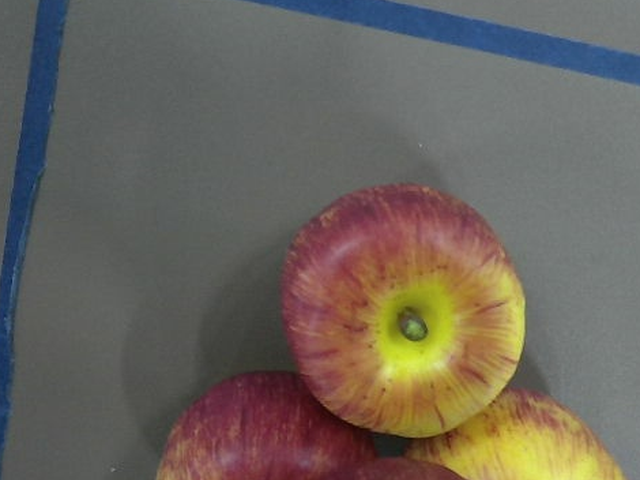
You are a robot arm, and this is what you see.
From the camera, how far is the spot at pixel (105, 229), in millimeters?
222 mm
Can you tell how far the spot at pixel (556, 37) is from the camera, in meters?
0.207 m
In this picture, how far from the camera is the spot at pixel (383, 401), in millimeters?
165 mm
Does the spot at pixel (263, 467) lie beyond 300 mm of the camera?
no
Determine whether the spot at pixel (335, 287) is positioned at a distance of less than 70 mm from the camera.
no
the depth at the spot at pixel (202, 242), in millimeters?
221 mm
